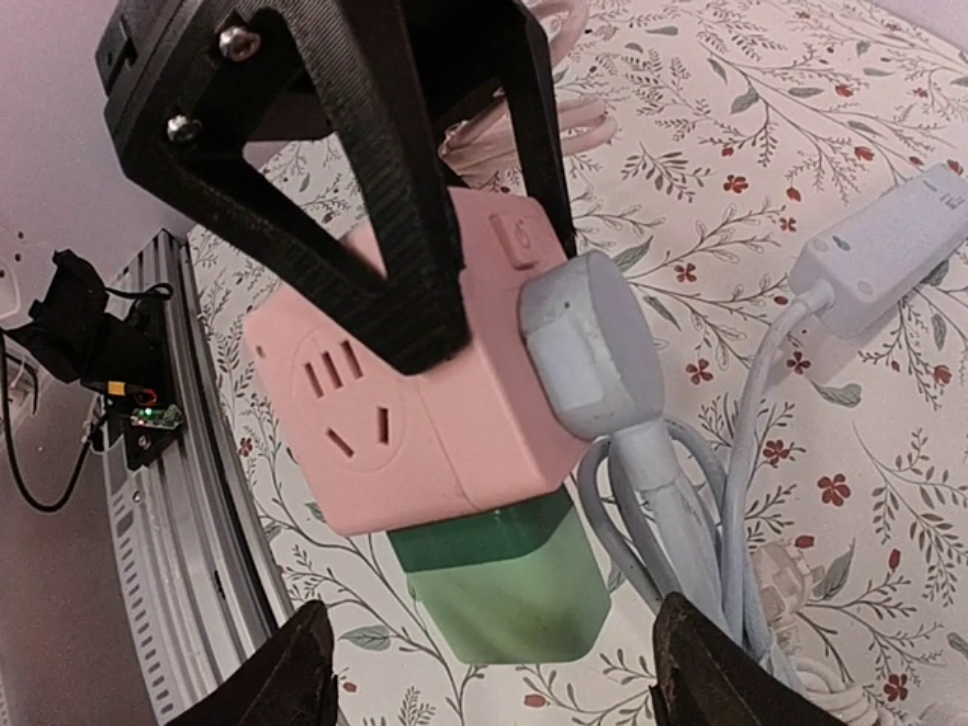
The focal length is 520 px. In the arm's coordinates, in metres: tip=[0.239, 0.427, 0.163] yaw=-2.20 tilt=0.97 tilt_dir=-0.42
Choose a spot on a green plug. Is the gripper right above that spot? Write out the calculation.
Green plug: at (510, 583)
Spot straight below the gripper: (509, 625)
Error right in the picture ≈ 0.002 m
Error up in the picture ≈ 0.009 m
Picture right, in the arm's axes = (cos(yaw), sin(yaw)) = (cos(-2.20), sin(-2.20)) = (-0.589, -0.808)
Picture up, in the arm's axes = (-sin(yaw), cos(yaw)) = (0.808, -0.589)
Move = error right × picture right + error up × picture up = 0.002 × (-0.589, -0.808) + 0.009 × (0.808, -0.589) = (0.006, -0.007) m
Target = tip + move = (0.239, 0.427) + (0.006, -0.007) = (0.245, 0.420) m
Length of the move = √(0.006² + (-0.007)²) = 0.009 m
Lined up (within 0.02 m)? 0.009 < 0.02, so yes
